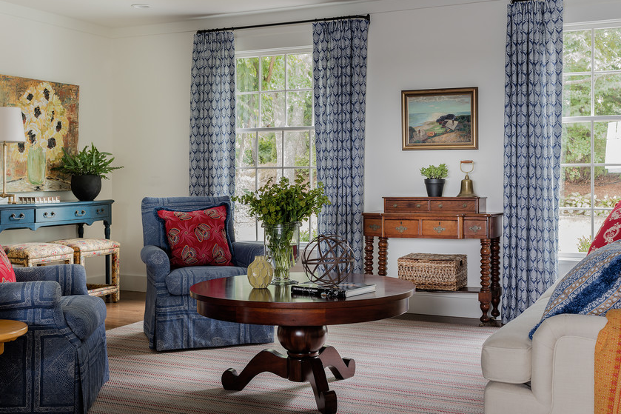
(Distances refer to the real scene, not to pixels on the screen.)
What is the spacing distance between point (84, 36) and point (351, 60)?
2799mm

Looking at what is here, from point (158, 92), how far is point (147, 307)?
116 inches

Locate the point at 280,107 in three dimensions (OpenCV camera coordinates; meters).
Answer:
(-0.29, -0.96, 6.13)

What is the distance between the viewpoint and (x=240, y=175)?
20.8ft

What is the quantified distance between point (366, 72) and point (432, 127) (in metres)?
0.77

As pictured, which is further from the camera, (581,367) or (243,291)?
(243,291)

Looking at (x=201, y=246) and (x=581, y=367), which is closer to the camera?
(x=581, y=367)

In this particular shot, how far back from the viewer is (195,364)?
3906mm

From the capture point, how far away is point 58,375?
283 cm

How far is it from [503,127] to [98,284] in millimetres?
3950

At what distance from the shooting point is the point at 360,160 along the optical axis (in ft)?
18.5

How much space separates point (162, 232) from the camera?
4.52 m

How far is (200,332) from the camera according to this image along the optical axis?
4221mm

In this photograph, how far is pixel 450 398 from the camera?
10.9 ft

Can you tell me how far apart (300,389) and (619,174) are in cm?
323

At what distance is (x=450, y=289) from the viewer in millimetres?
5014

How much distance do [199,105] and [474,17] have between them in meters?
2.67

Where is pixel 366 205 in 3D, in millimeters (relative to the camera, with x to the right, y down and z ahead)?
(504, -14, 5747)

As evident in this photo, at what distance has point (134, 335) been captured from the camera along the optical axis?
15.1 ft

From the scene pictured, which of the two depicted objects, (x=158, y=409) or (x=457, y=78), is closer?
(x=158, y=409)

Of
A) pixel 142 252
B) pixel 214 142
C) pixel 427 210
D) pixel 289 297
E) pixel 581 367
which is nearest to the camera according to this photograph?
pixel 581 367

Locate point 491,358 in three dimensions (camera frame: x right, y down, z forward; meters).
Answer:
(0.65, 0.55, 2.33)

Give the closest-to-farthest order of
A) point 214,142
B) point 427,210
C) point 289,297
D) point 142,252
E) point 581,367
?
point 581,367
point 289,297
point 142,252
point 427,210
point 214,142
